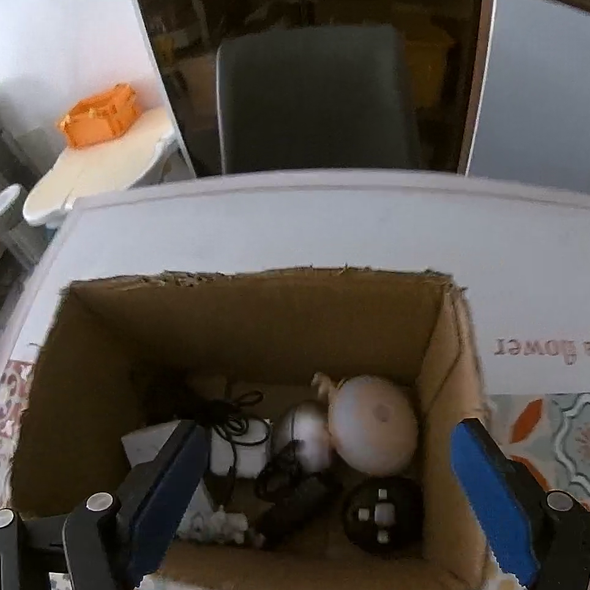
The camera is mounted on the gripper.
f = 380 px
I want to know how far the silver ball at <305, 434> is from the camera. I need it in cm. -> 25.8 cm
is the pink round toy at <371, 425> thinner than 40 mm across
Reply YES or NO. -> NO
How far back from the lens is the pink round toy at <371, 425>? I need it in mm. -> 242 mm
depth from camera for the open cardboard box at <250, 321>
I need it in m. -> 0.225 m
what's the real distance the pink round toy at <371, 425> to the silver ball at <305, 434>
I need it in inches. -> 1.9 in
